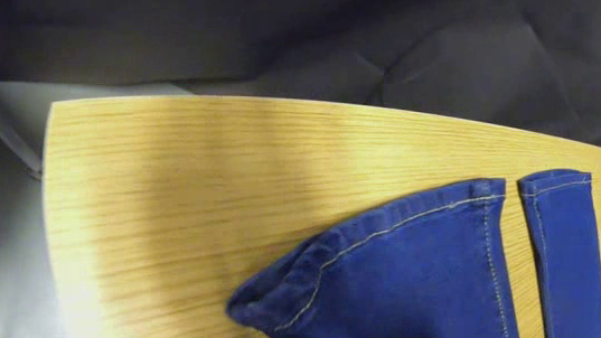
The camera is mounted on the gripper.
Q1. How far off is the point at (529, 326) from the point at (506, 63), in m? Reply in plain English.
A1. roughly 0.598 m

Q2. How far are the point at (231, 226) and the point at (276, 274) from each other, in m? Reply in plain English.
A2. Straight line: 0.030 m.

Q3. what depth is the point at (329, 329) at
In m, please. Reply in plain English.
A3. Roughly 0.144 m.

